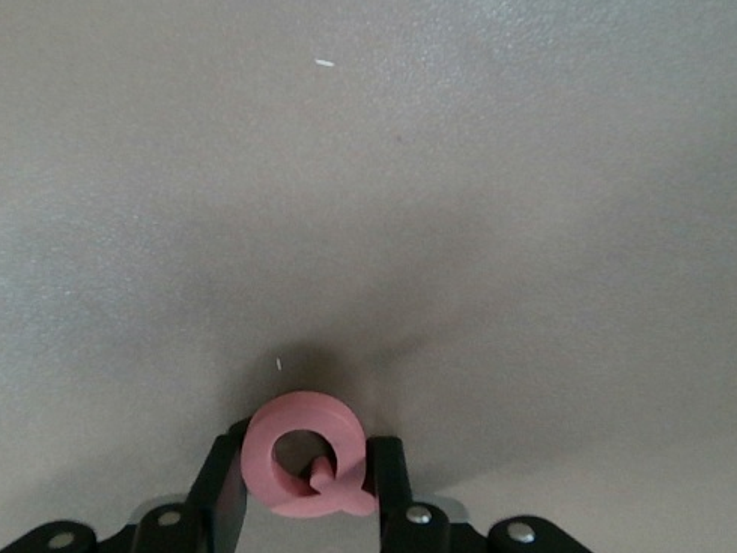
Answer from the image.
(1) Tell me which of the spot at pixel column 6, row 510 and the spot at pixel column 241, row 132 sits nearer to the lens.
Solution: The spot at pixel column 241, row 132.
(2) I'd like the distance from the camera to the spot at pixel column 355, row 39.
Solution: Approx. 13.6 cm.
(3) Tell me how far into the scene the spot at pixel column 191, row 151 sits, measured from the camera.
Solution: Approx. 14.2 cm.
(4) Estimate depth: the spot at pixel column 522, row 523.
Solution: Approx. 11.1 cm.
(5) What distance separates the spot at pixel column 6, row 510 from the spot at pixel column 241, row 132?
Solution: Approx. 12.9 cm.
